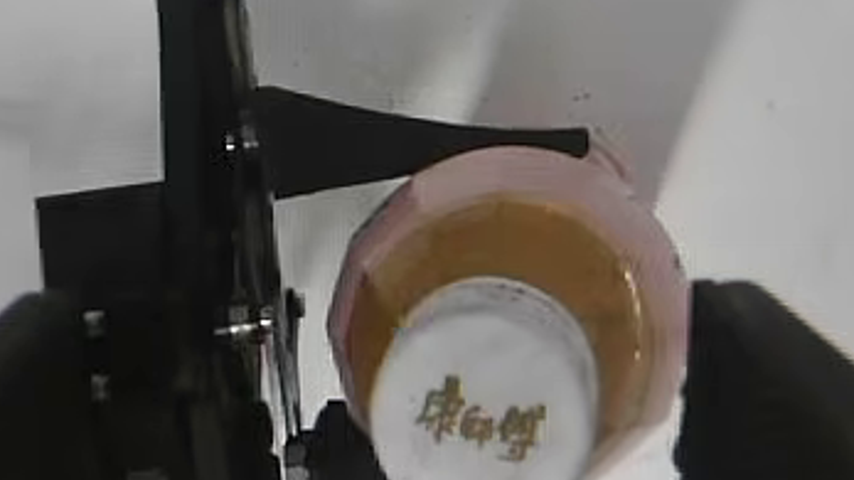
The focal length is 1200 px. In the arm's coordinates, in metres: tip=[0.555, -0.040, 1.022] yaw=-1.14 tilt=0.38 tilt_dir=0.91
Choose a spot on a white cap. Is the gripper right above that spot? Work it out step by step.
White cap: at (483, 392)
Where the gripper would land: (441, 283)
Error right in the image ~ 0.007 m
Error up in the image ~ -0.012 m
Image right, in the arm's axes = (cos(yaw), sin(yaw)) = (cos(-1.14), sin(-1.14)) = (0.418, -0.909)
Image up, in the arm's axes = (-sin(yaw), cos(yaw)) = (0.909, 0.418)
Move = error right * image right + error up * image up = 0.007 * (0.418, -0.909) + (-0.012) * (0.909, 0.418) = (-0.008, -0.011) m
New position = tip + move = (0.555, -0.040) + (-0.008, -0.011) = (0.547, -0.051) m
Length of the move = sqrt((-0.008)**2 + (-0.011)**2) = 0.014 m
Lined up (within 0.02 m)? 0.014 < 0.02, so yes
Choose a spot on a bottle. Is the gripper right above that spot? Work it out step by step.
Bottle: at (510, 299)
Where the gripper would land: (441, 283)
Error right in the image ~ 0.009 m
Error up in the image ~ -0.002 m
Image right, in the arm's axes = (cos(yaw), sin(yaw)) = (cos(-1.14), sin(-1.14)) = (0.418, -0.909)
Image up, in the arm's axes = (-sin(yaw), cos(yaw)) = (0.909, 0.418)
Move = error right * image right + error up * image up = 0.009 * (0.418, -0.909) + (-0.002) * (0.909, 0.418) = (0.002, -0.009) m
New position = tip + move = (0.555, -0.040) + (0.002, -0.009) = (0.557, -0.049) m
Length of the move = sqrt(0.002**2 + (-0.009)**2) = 0.009 m
Lined up (within 0.02 m)? 0.009 < 0.02, so yes
